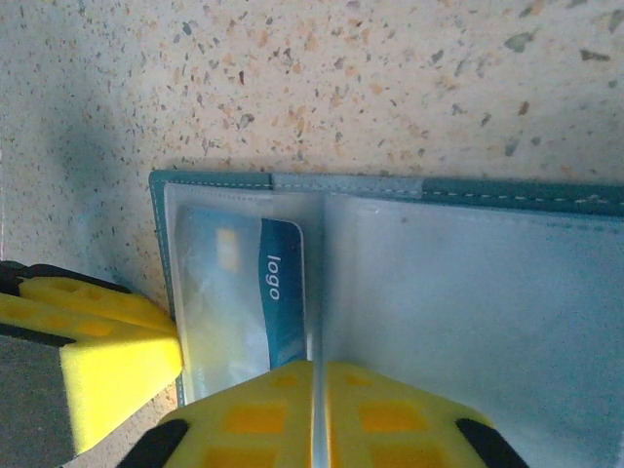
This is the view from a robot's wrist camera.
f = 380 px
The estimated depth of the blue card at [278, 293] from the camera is 10cm.
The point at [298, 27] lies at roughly 9cm from the camera.
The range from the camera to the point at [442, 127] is 8cm.
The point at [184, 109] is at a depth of 13cm.
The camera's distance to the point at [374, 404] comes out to 7cm.
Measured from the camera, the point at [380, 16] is 8cm away.
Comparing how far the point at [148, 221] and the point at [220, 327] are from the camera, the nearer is the point at [220, 327].
